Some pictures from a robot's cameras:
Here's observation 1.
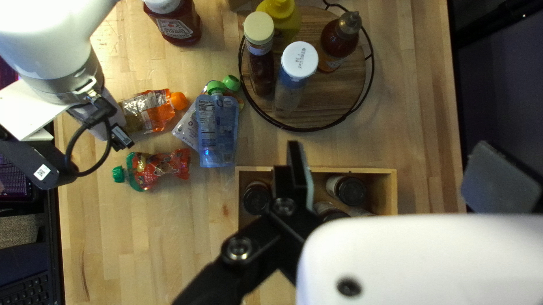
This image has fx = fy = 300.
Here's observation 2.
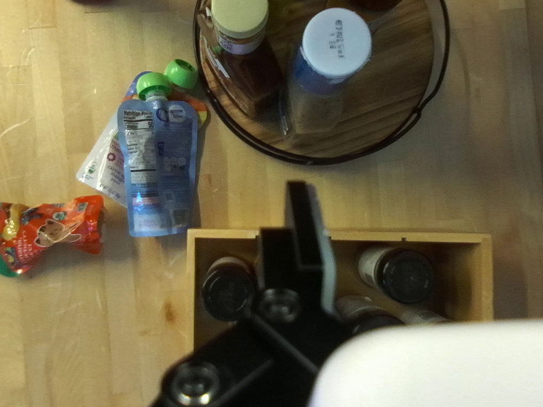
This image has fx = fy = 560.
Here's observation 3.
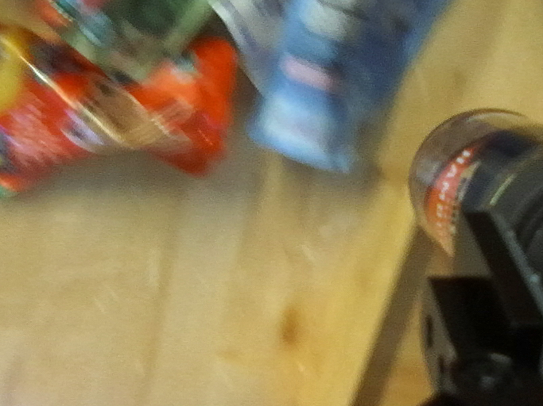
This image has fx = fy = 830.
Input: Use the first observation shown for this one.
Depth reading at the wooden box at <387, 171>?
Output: 45.7 centimeters
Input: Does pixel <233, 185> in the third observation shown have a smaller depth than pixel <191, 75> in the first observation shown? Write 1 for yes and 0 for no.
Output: 1
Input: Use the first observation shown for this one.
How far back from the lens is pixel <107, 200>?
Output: 54.8 centimeters
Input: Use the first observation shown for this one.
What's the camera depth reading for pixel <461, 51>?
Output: 77.6 centimeters
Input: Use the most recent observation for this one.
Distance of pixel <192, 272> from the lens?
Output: 38.2 centimeters
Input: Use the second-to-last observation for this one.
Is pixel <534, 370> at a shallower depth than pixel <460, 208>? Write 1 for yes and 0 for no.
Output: 1
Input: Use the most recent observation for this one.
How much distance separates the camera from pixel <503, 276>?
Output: 14.6 centimeters
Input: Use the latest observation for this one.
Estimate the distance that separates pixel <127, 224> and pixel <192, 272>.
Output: 3.7 centimeters
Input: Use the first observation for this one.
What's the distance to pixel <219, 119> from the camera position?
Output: 52.7 centimeters
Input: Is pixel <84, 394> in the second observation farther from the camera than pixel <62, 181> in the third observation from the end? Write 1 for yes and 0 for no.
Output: 1
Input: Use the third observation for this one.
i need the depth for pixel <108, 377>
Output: 38.8 centimeters
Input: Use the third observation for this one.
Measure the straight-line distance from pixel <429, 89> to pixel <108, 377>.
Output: 19.9 centimeters
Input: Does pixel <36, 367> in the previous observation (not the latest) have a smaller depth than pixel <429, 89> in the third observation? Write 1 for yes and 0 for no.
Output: 0
